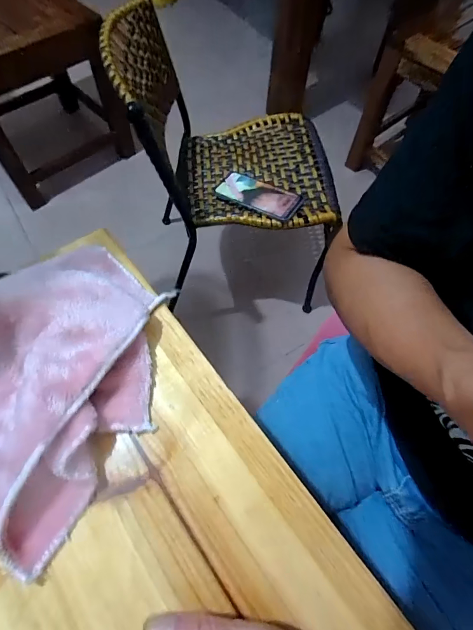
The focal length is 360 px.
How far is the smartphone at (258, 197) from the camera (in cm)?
70.6
